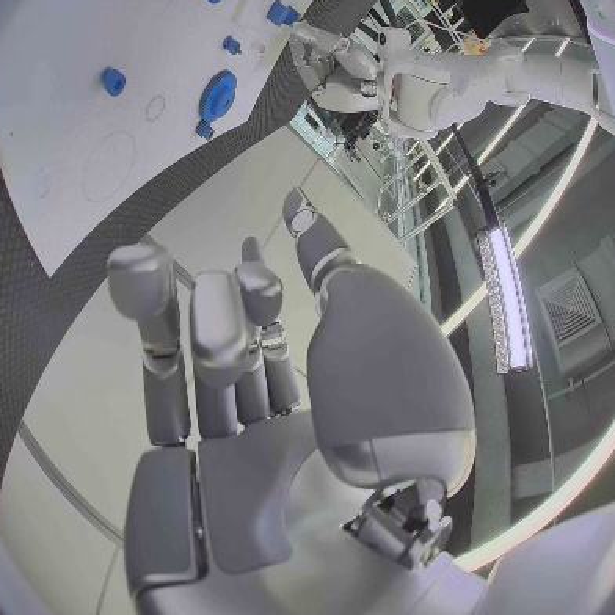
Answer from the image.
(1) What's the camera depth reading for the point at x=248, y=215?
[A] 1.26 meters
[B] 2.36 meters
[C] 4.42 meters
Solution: [A] 1.26 meters
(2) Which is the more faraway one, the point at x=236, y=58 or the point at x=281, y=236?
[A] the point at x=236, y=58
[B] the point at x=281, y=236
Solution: [B] the point at x=281, y=236
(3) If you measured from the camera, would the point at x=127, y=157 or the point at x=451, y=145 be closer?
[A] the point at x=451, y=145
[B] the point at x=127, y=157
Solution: [B] the point at x=127, y=157
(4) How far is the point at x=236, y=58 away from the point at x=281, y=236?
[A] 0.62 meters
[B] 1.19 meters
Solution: [B] 1.19 meters
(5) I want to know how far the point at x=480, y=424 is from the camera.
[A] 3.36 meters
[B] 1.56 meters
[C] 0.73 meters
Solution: [B] 1.56 meters
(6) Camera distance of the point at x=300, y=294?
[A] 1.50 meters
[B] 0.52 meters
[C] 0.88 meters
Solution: [A] 1.50 meters
